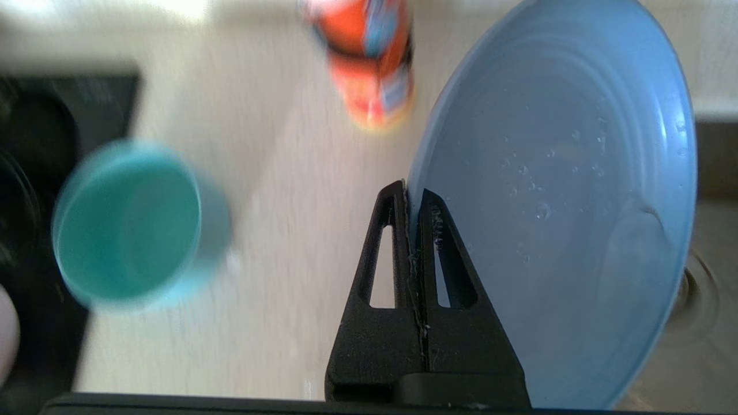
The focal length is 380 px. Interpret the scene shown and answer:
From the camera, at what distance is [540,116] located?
171 mm

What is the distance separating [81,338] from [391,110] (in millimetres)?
319

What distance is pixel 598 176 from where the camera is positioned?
0.189m

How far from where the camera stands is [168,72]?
35.9 cm

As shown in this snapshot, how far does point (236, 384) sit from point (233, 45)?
30.2 centimetres

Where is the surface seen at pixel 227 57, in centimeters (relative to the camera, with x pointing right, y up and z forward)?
(-14.0, 14.9, 35.3)

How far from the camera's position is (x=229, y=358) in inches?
11.29

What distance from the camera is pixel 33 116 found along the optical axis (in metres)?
0.371

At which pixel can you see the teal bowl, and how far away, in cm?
(130, 221), 31.5 cm

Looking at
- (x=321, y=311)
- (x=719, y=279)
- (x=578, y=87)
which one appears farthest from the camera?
(x=719, y=279)

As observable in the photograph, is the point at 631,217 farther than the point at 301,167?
No

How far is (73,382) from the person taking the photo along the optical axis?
0.300m

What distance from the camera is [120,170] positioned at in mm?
304

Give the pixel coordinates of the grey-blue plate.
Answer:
(564, 191)

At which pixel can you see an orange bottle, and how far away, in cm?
[369, 63], 24.1 cm

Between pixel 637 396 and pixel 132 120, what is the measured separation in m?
0.628

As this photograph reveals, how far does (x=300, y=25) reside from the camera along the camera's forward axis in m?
0.348

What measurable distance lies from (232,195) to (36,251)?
0.193 meters

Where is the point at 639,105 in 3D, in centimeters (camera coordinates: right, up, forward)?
(13.2, 5.3, 18.5)

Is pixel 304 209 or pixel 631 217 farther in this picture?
pixel 304 209
